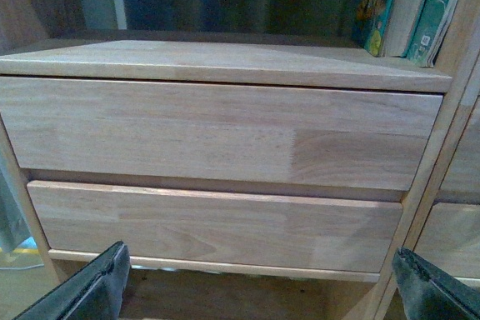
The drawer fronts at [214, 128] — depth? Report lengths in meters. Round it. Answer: Estimated at 0.42 meters.
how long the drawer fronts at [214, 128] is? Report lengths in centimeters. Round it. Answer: Approximately 55 centimeters.
